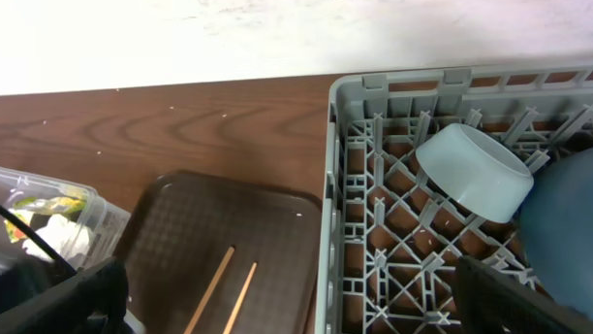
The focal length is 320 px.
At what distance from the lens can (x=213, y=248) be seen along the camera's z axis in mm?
444

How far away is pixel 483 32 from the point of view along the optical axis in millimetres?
426

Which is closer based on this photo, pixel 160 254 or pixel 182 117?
pixel 160 254

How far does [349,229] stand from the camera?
402mm

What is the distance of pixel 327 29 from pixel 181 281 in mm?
412

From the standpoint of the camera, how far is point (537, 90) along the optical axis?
374 millimetres

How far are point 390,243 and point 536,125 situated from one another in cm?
24.6

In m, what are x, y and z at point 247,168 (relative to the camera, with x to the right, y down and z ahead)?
(-0.076, 0.002, 0.492)

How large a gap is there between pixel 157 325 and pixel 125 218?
6.84 inches

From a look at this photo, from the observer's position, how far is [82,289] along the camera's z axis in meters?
0.075

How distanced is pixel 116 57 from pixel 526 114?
638mm

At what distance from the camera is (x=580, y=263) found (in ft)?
0.871

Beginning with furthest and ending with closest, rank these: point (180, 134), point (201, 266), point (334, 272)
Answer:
point (180, 134), point (201, 266), point (334, 272)

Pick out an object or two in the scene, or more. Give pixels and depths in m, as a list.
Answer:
- large blue round dish (568, 228): 0.281 m
- small light-blue bowl (476, 175): 0.295 m

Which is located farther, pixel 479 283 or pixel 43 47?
pixel 43 47

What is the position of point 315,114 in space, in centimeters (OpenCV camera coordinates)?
(3.0, -8.5, 50.8)

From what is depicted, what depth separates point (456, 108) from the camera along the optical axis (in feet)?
1.355

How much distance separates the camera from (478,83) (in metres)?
0.390
